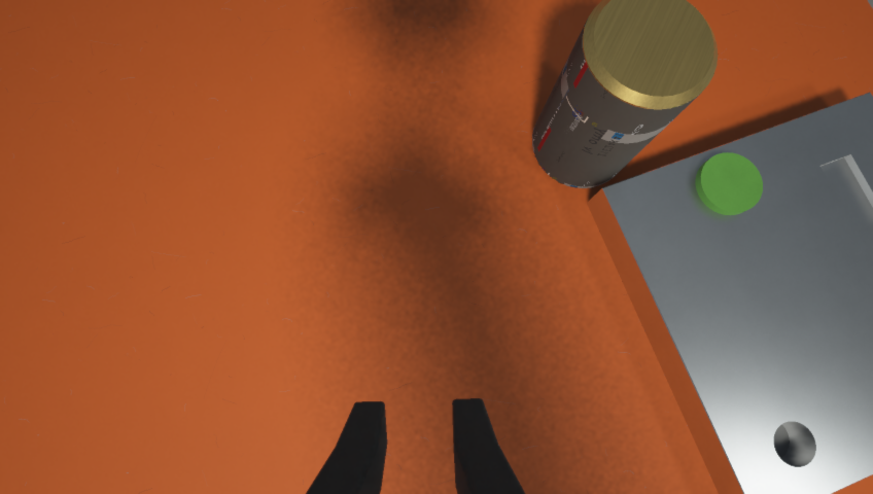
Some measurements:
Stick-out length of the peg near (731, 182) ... 0.6 cm
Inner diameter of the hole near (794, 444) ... 2.5 cm
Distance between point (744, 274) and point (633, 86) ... 15.3 cm
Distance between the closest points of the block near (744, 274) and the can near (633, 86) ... 0.7 cm
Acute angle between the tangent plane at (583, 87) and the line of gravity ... 0 deg
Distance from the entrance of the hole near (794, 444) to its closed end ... 2.2 cm
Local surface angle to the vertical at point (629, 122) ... 0 deg
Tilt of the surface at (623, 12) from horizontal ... 0 deg
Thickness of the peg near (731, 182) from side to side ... 3.9 cm
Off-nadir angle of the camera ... 13 deg
